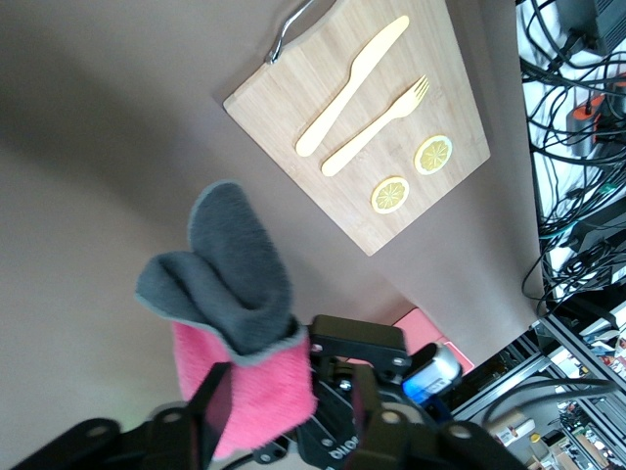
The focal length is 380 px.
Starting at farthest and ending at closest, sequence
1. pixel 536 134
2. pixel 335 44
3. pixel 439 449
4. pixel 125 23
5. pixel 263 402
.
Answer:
pixel 536 134
pixel 335 44
pixel 125 23
pixel 263 402
pixel 439 449

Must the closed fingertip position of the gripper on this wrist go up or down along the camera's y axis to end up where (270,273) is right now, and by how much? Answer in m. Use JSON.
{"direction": "up", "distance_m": 0.044}

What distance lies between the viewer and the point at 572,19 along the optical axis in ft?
1.581

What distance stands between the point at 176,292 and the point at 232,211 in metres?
0.053

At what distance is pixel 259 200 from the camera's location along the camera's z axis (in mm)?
464

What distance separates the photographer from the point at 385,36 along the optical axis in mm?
390

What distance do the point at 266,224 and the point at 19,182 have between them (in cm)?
25.8

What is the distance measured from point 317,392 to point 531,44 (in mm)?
527

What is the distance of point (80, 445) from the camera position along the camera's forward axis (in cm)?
10.0

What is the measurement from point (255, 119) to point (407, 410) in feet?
1.011

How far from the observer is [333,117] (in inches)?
16.61

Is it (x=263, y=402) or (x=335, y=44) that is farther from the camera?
(x=335, y=44)

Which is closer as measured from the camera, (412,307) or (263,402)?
(263,402)

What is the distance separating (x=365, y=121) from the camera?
0.447 metres

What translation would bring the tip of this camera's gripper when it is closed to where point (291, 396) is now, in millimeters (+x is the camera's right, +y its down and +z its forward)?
(-3, 23, 40)

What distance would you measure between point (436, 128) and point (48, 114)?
431mm

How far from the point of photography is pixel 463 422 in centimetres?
10.9

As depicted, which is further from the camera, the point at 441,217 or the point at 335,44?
the point at 441,217

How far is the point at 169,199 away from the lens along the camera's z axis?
414mm

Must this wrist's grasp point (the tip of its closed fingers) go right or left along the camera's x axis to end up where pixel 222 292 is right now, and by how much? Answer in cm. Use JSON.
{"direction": "left", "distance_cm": 3.9}

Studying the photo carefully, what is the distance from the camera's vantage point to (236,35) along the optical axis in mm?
339

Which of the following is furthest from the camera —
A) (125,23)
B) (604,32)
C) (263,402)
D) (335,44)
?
(604,32)

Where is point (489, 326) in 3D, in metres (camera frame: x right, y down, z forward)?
(0.496, 0.250, 1.079)

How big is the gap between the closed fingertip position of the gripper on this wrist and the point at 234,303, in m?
0.055

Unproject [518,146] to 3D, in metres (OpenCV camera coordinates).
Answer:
(0.329, -0.150, 0.610)

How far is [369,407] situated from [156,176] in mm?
346

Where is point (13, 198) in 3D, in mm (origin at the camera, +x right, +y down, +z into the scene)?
(-281, -38, 348)
